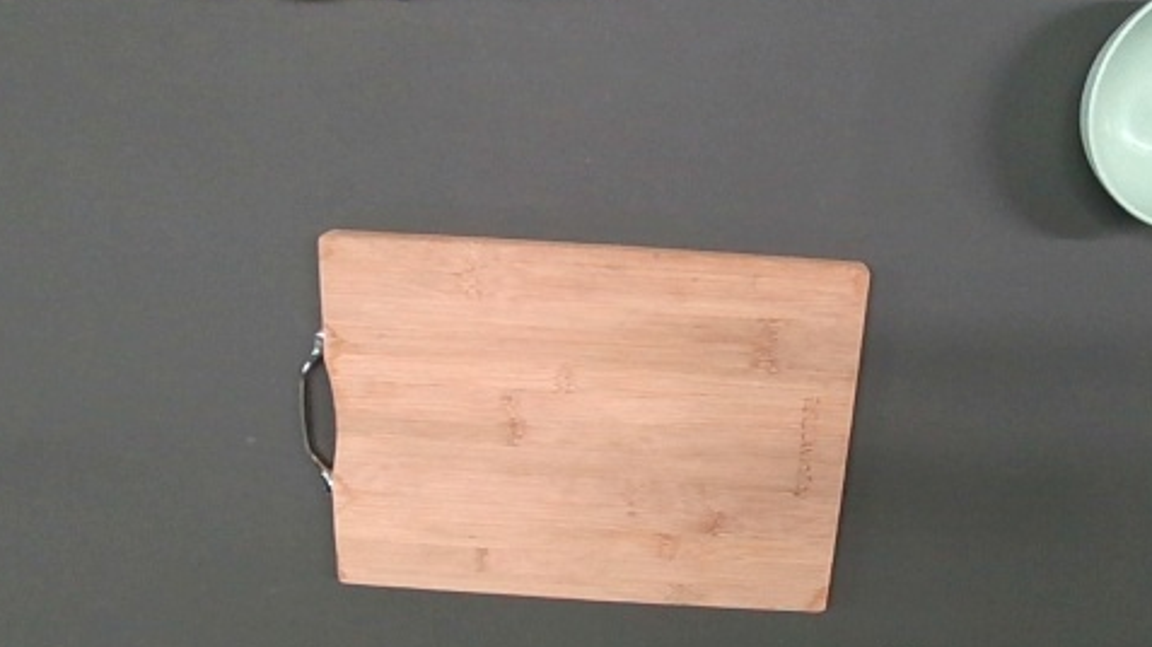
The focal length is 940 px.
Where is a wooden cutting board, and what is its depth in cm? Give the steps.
Location: (573, 421)
Edges: (336, 406), (849, 438)
Size in the image = sqrt((849 - 336)**2 + (438 - 406)**2) = 514 px
Actual size ~ 32.6 cm
Depth = focal length * actual size / size in the image = 940 * 32.6 / 514 = 59.6 cm
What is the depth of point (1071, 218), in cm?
56.3
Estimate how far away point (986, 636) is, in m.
0.651
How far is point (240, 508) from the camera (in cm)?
62.7
